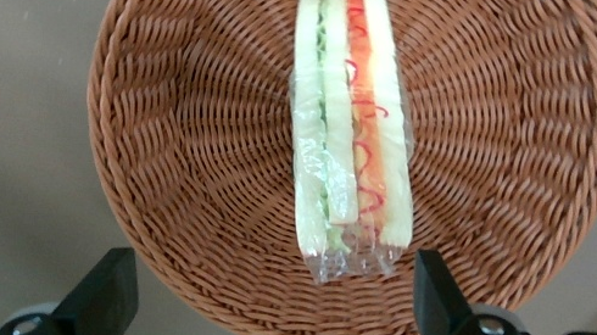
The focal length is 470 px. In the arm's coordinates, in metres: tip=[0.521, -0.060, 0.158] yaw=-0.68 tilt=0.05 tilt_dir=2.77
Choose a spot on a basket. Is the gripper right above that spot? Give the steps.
Basket: pixel (509, 59)
Where the gripper would land: (288, 214)
Offset right in the image ≈ 0.127 m
Offset up in the image ≈ 0.054 m
Image right, in the arm's axes = (cos(yaw), sin(yaw)) = (cos(-0.68), sin(-0.68)) = (0.778, -0.629)
Image up, in the arm's axes = (-sin(yaw), cos(yaw)) = (0.629, 0.778)
Move = offset right × image right + offset up × image up = 0.127 × (0.778, -0.629) + 0.054 × (0.629, 0.778) = (0.133, -0.038) m
New position = tip + move = (0.521, -0.060) + (0.133, -0.038) = (0.654, -0.098) m
Distance to move = √(0.133² + (-0.038)²) = 0.138 m
Lined up (within 0.02 m)? 0.138 ≥ 0.02, so no
